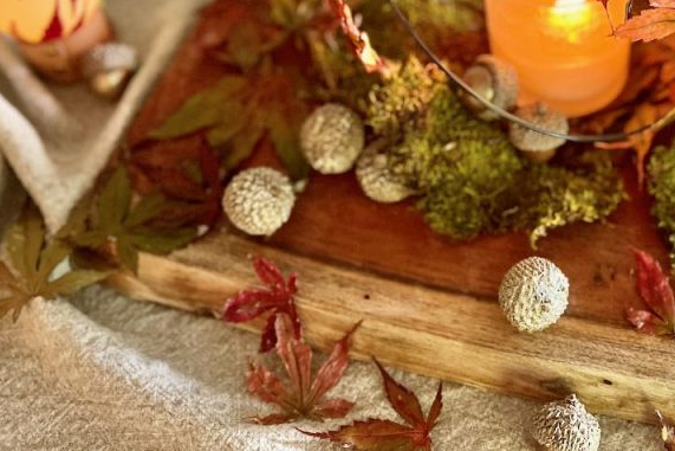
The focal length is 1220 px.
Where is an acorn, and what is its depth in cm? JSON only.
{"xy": [259, 200], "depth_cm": 48.5}
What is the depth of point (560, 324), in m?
0.465
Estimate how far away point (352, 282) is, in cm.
48.0
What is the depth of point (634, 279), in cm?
47.5
